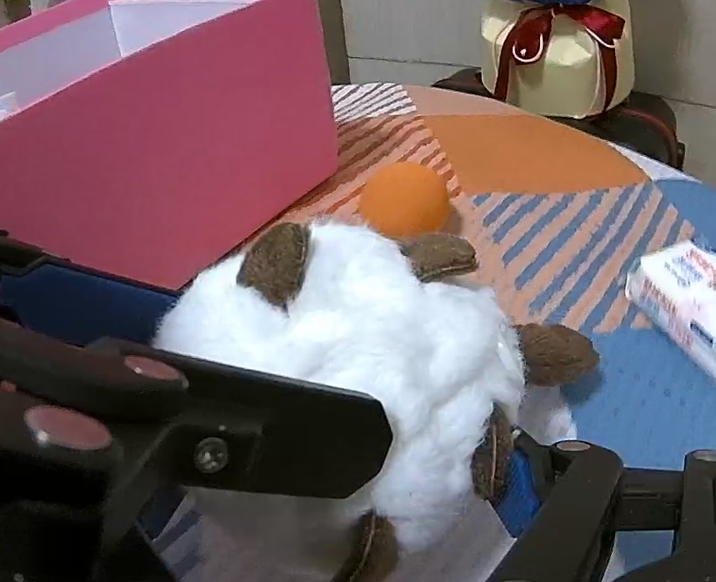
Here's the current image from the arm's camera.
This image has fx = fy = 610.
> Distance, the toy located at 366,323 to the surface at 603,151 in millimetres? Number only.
330
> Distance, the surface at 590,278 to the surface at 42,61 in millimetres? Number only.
364
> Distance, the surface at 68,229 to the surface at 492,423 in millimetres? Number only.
179
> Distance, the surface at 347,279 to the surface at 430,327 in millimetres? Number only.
17
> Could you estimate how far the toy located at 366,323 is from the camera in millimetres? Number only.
104
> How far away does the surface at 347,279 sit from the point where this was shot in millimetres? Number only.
109
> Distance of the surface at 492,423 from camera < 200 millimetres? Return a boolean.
True
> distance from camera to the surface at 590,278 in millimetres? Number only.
261
